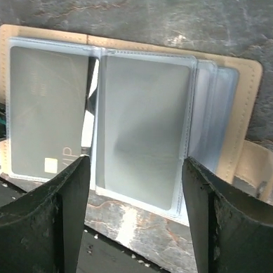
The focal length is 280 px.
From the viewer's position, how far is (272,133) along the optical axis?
5.57 inches

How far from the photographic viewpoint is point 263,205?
0.084 meters

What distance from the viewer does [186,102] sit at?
0.146 m

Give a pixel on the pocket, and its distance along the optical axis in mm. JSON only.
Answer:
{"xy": [144, 126], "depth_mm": 158}

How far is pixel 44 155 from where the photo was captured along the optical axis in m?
0.184

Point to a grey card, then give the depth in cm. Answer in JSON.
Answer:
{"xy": [48, 120], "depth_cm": 17.5}

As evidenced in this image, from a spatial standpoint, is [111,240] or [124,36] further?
[111,240]

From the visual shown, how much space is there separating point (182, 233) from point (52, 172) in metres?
0.095

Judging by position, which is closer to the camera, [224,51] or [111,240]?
[224,51]

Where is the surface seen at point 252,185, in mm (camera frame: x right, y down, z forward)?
(64, 27, 150)

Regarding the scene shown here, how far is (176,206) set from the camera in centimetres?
16.6

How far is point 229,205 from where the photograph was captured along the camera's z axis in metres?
0.083

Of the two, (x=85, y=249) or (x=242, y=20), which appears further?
(x=85, y=249)

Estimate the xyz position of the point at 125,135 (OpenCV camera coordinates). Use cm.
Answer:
(-0.7, 0.0, 16.5)

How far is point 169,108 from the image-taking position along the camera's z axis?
0.150 m

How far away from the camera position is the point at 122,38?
162mm

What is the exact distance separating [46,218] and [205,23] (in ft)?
0.392

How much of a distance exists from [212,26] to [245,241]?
112 mm

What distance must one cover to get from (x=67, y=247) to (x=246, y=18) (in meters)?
0.130
